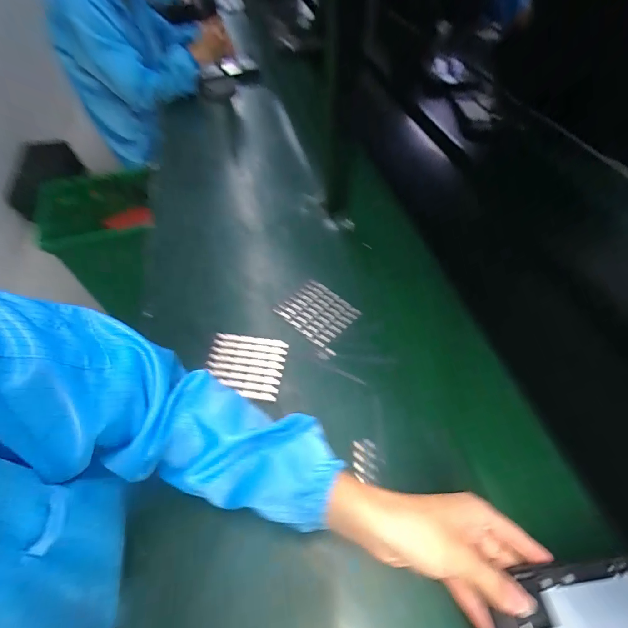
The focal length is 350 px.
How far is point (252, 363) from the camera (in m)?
0.494
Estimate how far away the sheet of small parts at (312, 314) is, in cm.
55.3
